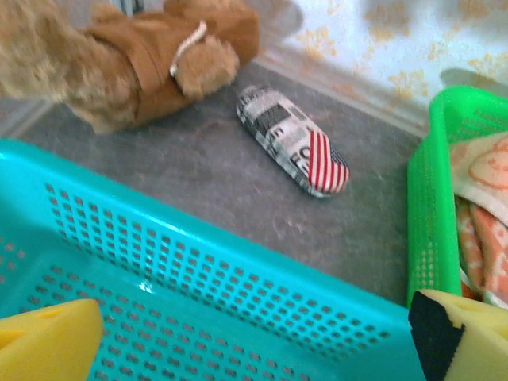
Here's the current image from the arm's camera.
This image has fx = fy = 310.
Is the left half of the image free of the part of the green basket at (429, 213)? yes
Suppose the brown teddy bear gets flicked horizontally so it leaves the picture as soon as possible. Does it go left or right? left
With col = int(2 * x / width), which index would the brown teddy bear get, column 1 or column 0? column 0
